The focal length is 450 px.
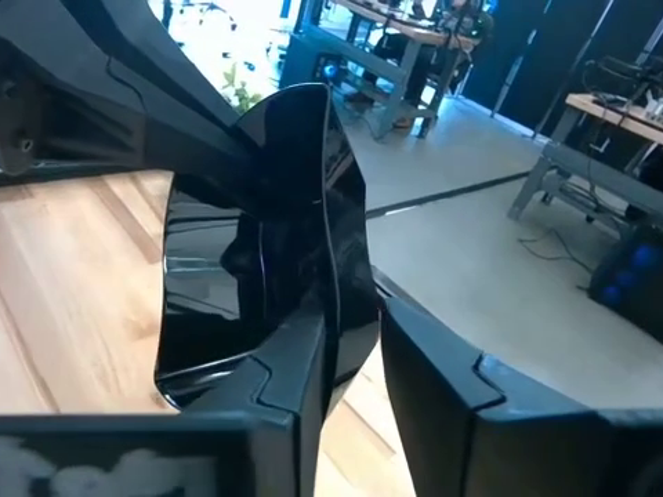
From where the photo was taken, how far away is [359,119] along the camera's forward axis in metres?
3.867

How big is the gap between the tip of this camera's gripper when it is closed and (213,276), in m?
0.071

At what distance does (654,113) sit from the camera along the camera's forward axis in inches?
99.80

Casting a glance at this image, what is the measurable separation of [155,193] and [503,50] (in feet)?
16.089

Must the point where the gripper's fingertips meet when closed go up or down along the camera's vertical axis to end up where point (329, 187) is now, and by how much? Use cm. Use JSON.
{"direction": "up", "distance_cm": 3.4}

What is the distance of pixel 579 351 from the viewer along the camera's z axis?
2.080 metres

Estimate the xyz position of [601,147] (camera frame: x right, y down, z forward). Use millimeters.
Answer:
(1554, -585, 2608)

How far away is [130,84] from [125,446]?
0.124 meters

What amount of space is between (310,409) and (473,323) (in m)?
2.085

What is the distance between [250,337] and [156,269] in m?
0.390

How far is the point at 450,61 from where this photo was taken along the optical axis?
3649mm

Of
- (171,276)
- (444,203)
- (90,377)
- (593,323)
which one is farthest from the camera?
(444,203)

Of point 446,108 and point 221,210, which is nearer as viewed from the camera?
point 221,210

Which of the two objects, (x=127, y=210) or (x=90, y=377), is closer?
(x=90, y=377)

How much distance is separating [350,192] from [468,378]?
0.069 meters

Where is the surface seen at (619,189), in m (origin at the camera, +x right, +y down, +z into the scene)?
(1.633, -0.333, 2.572)

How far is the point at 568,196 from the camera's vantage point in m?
3.006

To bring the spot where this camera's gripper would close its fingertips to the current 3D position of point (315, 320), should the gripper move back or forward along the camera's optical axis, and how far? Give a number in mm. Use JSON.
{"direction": "back", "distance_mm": 18}

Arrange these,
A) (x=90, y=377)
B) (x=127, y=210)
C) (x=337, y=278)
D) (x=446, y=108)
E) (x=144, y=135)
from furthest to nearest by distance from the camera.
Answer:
(x=446, y=108)
(x=127, y=210)
(x=90, y=377)
(x=144, y=135)
(x=337, y=278)

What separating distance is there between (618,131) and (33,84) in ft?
9.950

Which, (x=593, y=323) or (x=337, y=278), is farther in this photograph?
(x=593, y=323)

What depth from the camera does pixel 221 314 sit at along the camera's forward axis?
156 mm

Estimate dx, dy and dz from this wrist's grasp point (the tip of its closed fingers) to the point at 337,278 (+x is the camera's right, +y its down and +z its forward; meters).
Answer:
(-0.006, -0.010, 0.005)

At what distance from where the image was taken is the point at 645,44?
12.734 ft

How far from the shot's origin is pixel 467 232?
2.741 meters

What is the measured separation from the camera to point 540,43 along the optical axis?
441.1 centimetres

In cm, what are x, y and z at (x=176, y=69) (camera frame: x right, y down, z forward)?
(-5.0, -5.7, 14.1)
